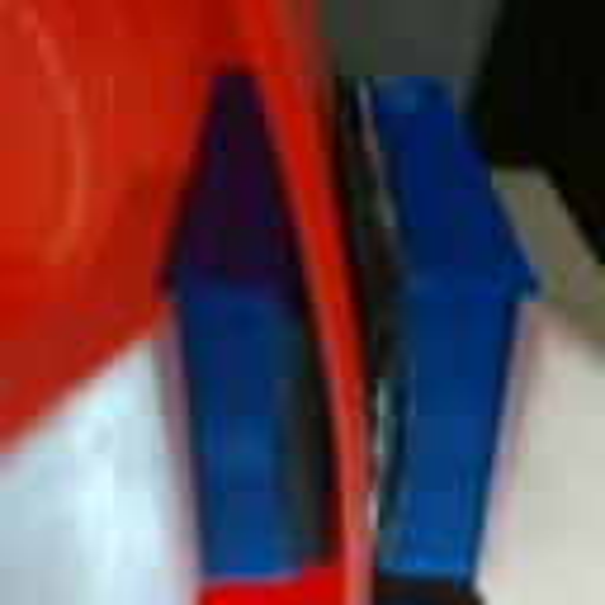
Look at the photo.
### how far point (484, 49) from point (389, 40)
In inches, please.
About 1.8 in

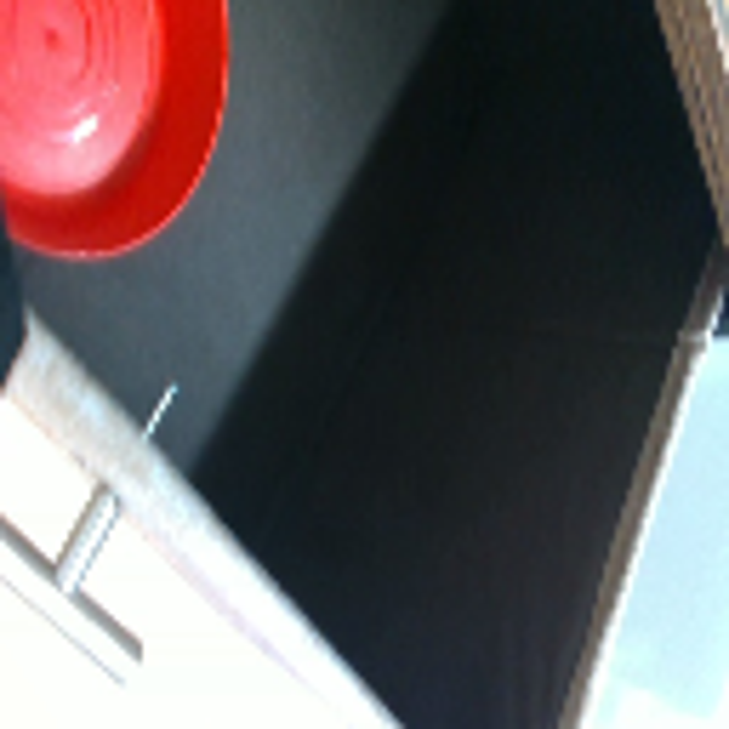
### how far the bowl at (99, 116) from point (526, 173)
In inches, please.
About 7.9 in

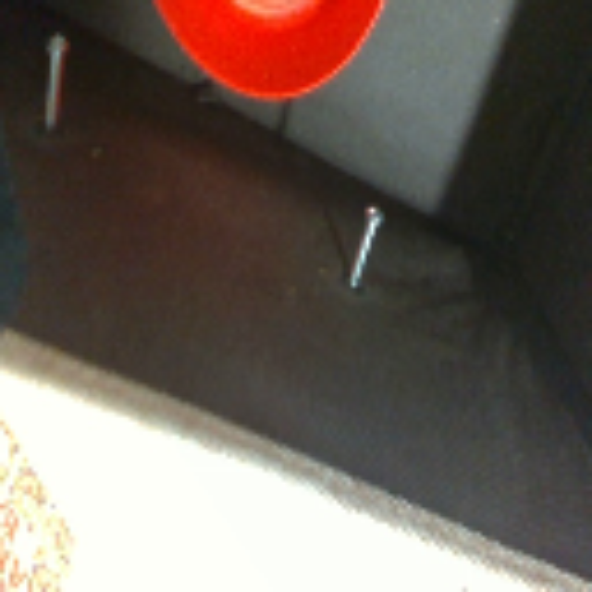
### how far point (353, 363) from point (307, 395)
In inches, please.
About 1.1 in

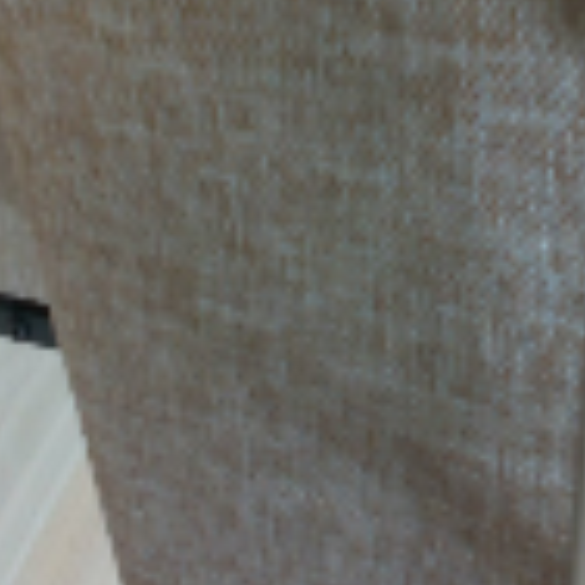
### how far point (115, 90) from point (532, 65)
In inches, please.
About 2.4 in

